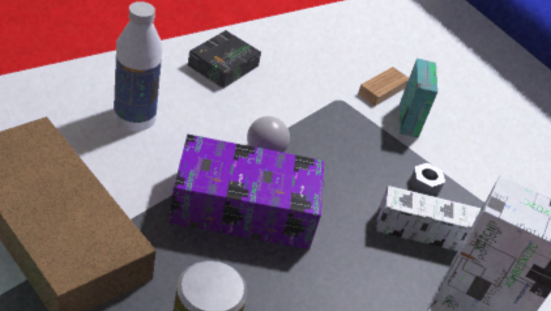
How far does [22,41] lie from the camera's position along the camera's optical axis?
2.167 meters

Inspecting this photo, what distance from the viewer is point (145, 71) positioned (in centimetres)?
96.2

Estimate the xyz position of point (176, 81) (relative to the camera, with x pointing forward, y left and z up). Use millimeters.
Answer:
(1116, 141, 105)

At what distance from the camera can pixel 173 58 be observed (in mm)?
1154

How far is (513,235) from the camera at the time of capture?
803 mm

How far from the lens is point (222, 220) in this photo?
90.9 cm

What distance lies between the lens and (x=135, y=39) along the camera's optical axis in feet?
3.080

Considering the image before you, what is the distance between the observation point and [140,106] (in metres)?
0.999

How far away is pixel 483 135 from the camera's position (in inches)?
45.54

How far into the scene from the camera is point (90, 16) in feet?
7.568
